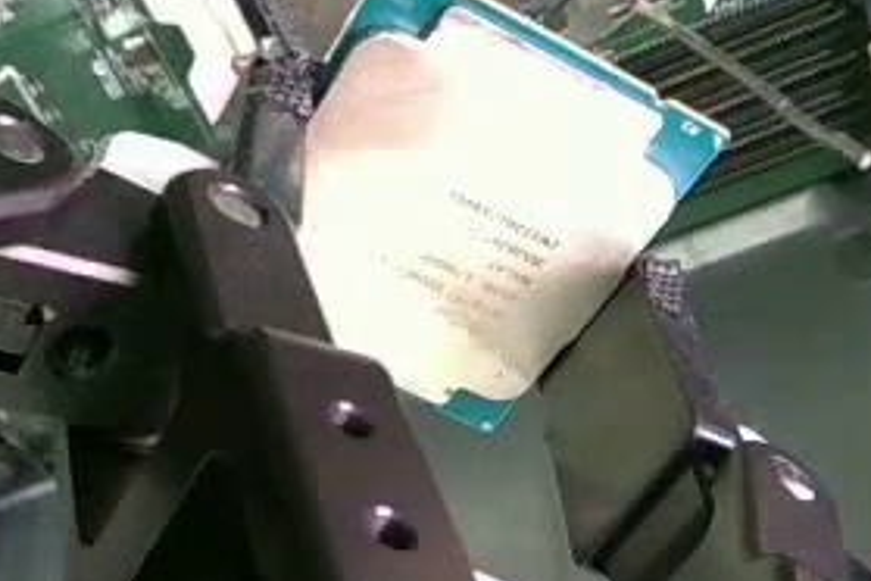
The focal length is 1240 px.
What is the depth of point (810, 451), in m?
0.224
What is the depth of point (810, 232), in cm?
27.4
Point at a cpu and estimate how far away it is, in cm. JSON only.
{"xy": [494, 223], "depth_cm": 14.9}
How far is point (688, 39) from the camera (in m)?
0.255
